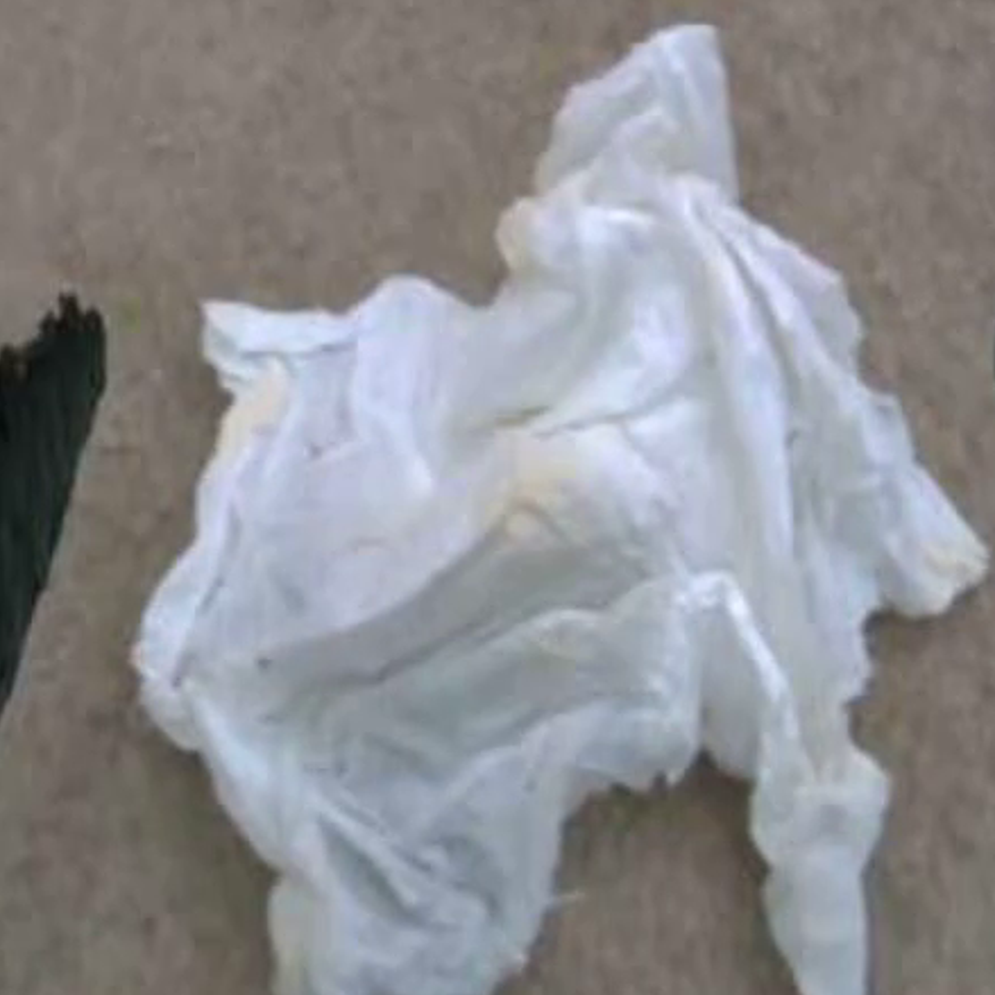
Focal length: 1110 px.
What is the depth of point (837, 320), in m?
0.17
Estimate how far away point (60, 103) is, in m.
0.19
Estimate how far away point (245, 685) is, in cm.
15.4
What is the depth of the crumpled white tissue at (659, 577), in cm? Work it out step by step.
Physical size ≈ 11.2 cm
Edges: (223, 807), (915, 443)
Size in the image = √((915 − 223)² + (807 − 443)²) = 782 px
Distance = focal length × physical size / size in the image = 1110 × 11.2 / 782 = 15.9 cm
